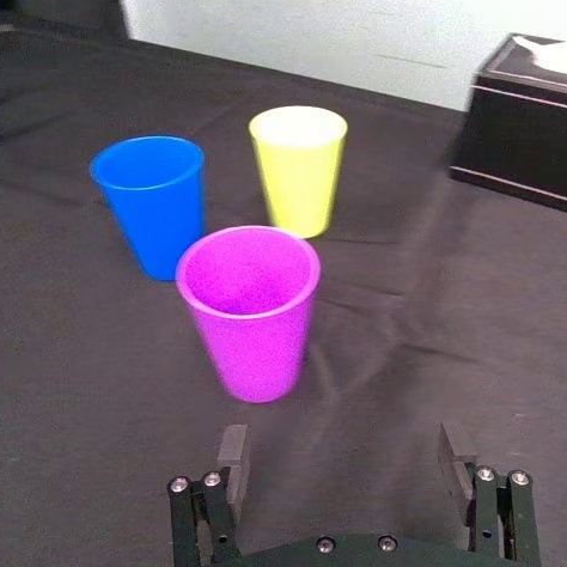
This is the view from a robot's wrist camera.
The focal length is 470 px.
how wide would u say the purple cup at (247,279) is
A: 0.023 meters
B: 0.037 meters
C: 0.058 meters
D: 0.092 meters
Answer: C
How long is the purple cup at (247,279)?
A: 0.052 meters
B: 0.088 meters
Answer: B
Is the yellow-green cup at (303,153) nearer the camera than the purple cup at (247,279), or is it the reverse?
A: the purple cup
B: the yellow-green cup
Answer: A
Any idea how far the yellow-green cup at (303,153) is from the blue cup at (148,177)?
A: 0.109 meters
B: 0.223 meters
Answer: A
